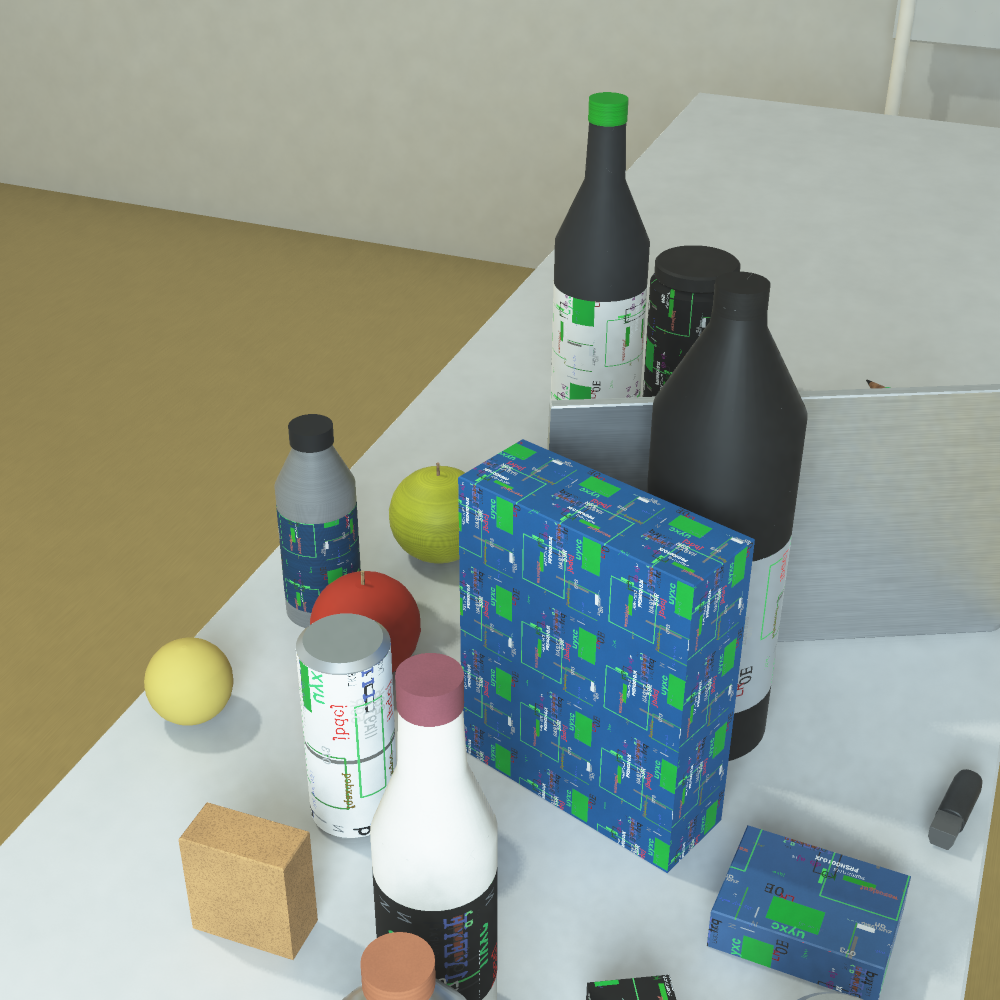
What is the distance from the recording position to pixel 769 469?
0.803 m

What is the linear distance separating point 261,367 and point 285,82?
85.5 cm

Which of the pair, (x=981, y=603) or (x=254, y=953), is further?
(x=981, y=603)

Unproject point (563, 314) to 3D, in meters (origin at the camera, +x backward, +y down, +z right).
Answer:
(-1.166, -0.150, 0.051)

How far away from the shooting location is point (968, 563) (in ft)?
3.231

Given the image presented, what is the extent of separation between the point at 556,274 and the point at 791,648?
358 mm

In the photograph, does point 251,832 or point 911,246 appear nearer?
point 251,832

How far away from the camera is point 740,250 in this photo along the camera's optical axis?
1.613 m

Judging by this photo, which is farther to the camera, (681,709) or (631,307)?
(631,307)

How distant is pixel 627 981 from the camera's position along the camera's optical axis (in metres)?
0.728

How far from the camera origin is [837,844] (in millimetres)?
859

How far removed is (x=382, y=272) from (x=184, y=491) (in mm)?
1039

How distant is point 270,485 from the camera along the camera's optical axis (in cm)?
268.9

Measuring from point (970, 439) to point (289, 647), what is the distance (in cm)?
47.8

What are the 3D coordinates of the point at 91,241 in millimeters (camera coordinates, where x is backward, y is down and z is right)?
(-3665, -655, -1036)

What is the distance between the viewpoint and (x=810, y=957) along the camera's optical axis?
0.765 meters

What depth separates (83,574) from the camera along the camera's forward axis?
244.9 centimetres
